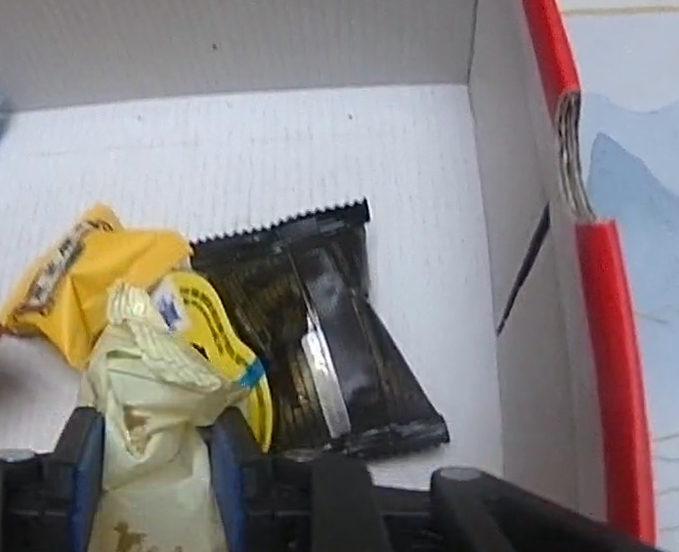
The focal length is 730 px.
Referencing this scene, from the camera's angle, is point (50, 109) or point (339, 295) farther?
point (50, 109)

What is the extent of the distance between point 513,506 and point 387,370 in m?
0.112

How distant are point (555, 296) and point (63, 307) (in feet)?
0.452

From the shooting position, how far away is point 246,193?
255mm

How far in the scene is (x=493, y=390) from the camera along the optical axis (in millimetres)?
222

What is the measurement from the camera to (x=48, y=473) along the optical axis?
0.095m

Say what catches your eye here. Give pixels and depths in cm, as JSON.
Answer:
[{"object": "black packet", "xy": [331, 332], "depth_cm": 20.1}, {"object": "cream packet", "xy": [160, 498], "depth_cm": 13.1}]

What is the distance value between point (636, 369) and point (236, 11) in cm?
18.2

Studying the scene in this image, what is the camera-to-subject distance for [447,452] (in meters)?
0.213

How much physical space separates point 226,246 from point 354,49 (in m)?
0.089

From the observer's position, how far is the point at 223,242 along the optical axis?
0.222 m

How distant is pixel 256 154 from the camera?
262mm

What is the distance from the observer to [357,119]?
266 millimetres

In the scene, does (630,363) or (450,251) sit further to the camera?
(450,251)

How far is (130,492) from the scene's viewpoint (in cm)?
13.0

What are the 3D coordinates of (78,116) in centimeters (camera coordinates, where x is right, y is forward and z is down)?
(-10.3, 27.2, -6.4)

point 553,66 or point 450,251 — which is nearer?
point 553,66

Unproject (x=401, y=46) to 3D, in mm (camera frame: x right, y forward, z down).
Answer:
(24, 253, -81)
